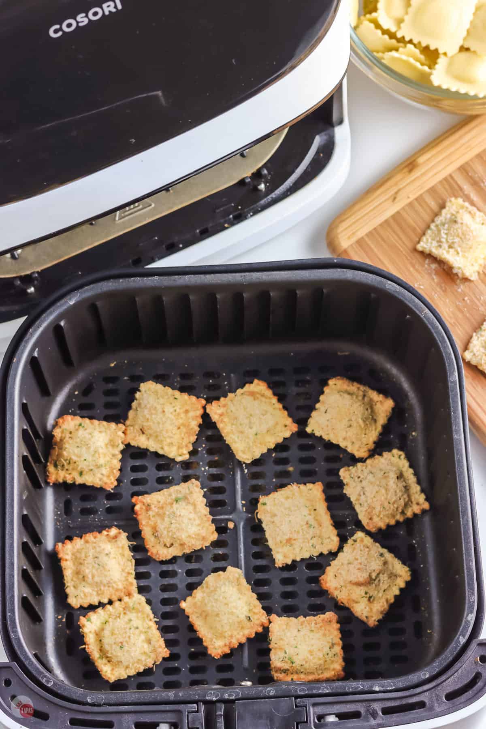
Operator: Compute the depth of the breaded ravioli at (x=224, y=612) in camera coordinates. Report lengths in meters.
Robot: 0.703 m.
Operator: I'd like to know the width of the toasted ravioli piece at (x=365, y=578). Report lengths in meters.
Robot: 0.043 m.
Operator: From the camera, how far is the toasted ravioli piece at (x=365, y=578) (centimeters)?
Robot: 71.3 cm.
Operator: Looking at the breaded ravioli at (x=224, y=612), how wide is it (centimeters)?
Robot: 4.3 cm.
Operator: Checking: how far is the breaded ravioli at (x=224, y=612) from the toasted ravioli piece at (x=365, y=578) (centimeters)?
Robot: 8.1 cm.
